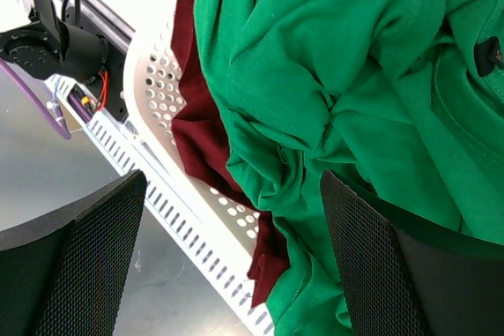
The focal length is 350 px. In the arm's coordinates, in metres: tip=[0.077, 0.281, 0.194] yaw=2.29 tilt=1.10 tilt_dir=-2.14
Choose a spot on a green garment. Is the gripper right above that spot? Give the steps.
Green garment: pixel (337, 70)
Where the gripper would land: (303, 179)
Offset right in the image ≈ 0.039 m
Offset up in the image ≈ 0.051 m
Image right, in the arm's axes = (cos(yaw), sin(yaw)) = (cos(2.29), sin(2.29)) = (-0.659, 0.752)
Image up, in the arm's axes = (-sin(yaw), cos(yaw)) = (-0.752, -0.659)
Move = offset right * image right + offset up * image up = 0.039 * (-0.659, 0.752) + 0.051 * (-0.752, -0.659) = (-0.064, -0.004) m
Goal = tip + move = (0.077, 0.281) + (-0.064, -0.004) = (0.013, 0.277) m
Distance to move = sqrt((-0.064)^2 + (-0.004)^2) = 0.064 m
Lined up (within 0.02 m)? 0.064 >= 0.02, so no
